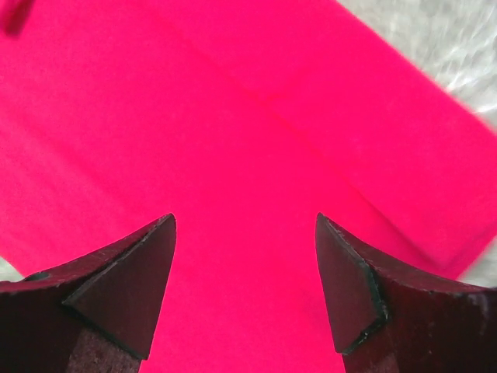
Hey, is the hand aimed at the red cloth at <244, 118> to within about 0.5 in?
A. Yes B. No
B
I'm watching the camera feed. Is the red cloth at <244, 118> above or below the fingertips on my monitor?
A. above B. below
A
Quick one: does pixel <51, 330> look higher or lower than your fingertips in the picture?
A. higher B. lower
B
